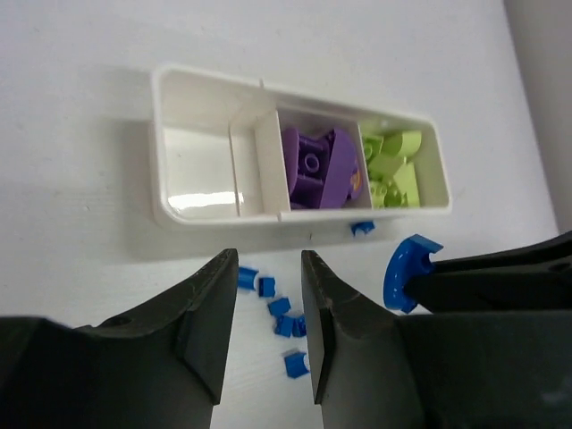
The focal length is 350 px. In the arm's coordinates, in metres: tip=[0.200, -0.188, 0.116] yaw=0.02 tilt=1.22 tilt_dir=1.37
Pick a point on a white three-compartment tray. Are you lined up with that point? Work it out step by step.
White three-compartment tray: at (217, 158)
Spot straight below the gripper: (192, 281)
Error right in the image: about 0.012 m
Error up in the image: about 0.096 m
Image right, in the arm's axes = (cos(yaw), sin(yaw)) = (cos(0.02), sin(0.02)) = (1.000, 0.020)
Image up, in the arm's axes = (-sin(yaw), cos(yaw)) = (-0.020, 1.000)
Move = error right * image right + error up * image up = 0.012 * (1.000, 0.020) + 0.096 * (-0.020, 1.000) = (0.010, 0.096) m
New position = tip + move = (0.200, -0.188) + (0.010, 0.096) = (0.210, -0.092) m
Distance to move = sqrt(0.010^2 + 0.096^2) = 0.097 m
Lined up (within 0.02 m)? 0.097 >= 0.02, so no
